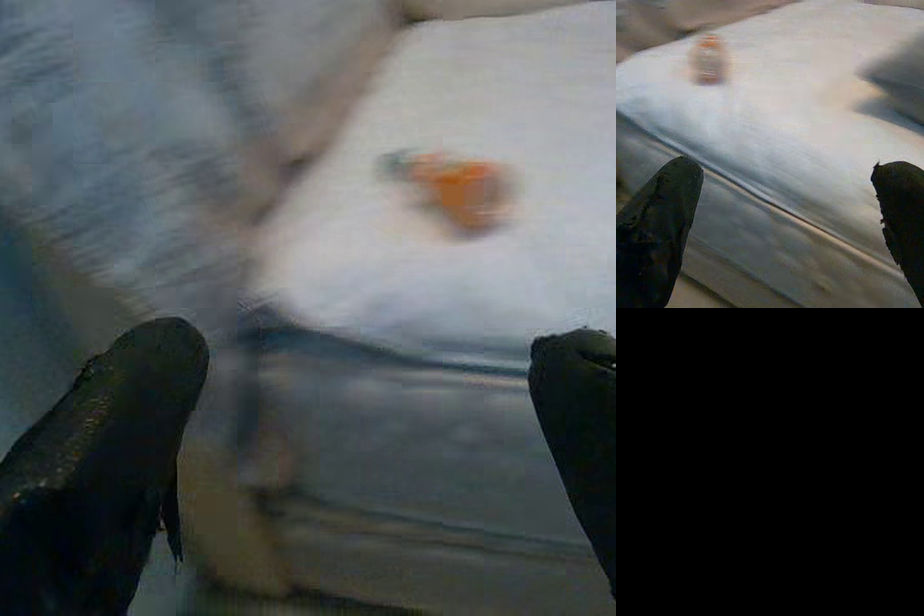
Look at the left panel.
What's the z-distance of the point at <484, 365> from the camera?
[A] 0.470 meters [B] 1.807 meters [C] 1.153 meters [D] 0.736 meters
A
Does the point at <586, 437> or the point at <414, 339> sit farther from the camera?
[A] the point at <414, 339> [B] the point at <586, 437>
A
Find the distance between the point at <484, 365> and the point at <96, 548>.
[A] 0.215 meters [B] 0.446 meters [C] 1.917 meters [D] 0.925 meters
B
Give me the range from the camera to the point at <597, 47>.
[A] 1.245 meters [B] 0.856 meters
B
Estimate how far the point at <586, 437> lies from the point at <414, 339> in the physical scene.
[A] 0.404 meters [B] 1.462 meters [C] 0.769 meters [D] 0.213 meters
A
